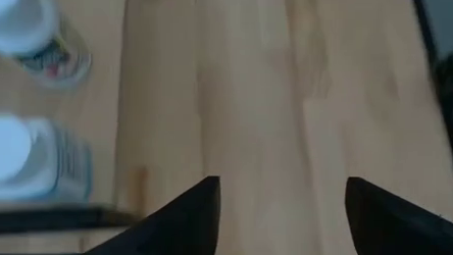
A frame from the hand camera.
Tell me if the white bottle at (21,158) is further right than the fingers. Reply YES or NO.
NO
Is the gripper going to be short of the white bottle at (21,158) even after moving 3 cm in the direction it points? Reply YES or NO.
YES
